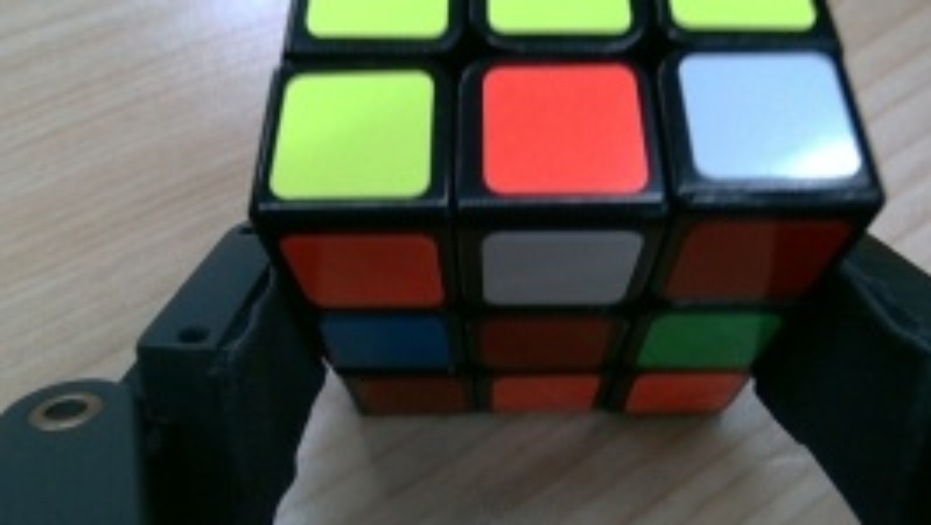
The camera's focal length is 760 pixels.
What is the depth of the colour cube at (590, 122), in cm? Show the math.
True size ≈ 5.0 cm
Edge pixels: (267, 122), (859, 122)
Apparent size = 859 − 267 = 592 px
Depth = focal length × true size ÷ apparent size = 760 × 5.0 ÷ 592 = 6.4 cm
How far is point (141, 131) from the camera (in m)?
0.15
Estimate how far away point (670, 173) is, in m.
0.06
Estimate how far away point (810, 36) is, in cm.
6.7
